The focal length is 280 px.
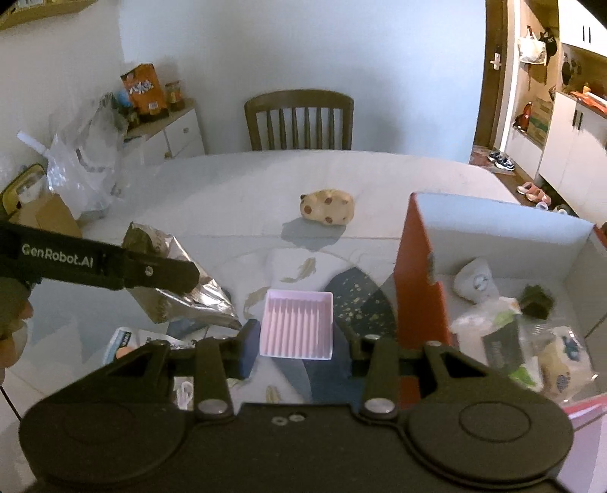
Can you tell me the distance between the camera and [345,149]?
111.3 centimetres

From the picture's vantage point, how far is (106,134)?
1.762 feet

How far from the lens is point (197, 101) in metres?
1.06

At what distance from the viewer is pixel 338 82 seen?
38.38 inches

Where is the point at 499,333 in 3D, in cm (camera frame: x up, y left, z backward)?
(-6.3, -17.3, -19.0)

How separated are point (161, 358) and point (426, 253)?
180 mm

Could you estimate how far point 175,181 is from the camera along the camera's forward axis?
0.53 metres

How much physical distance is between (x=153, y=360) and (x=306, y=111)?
1181 mm

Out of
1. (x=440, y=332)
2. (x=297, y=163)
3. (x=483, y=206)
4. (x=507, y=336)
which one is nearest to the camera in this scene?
(x=440, y=332)

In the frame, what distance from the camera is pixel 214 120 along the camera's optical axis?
3.692 feet

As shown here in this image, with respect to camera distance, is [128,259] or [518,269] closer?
[128,259]

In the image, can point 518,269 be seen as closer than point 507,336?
No

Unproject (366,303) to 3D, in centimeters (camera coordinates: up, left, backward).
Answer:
(-4.6, -7.2, -28.6)

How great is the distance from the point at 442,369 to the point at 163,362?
81 millimetres

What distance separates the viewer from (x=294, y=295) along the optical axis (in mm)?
147

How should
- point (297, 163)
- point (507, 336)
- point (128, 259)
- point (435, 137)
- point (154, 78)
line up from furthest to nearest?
point (435, 137) → point (154, 78) → point (297, 163) → point (507, 336) → point (128, 259)

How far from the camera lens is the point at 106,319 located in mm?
289

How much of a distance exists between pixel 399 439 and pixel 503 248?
12.18 inches

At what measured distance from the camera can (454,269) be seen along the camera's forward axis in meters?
0.29

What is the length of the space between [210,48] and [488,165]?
2.42 meters

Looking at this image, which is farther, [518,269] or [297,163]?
[297,163]

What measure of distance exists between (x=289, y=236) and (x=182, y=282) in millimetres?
244

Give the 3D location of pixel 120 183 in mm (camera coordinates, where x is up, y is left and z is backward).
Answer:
(167, 387, -517)
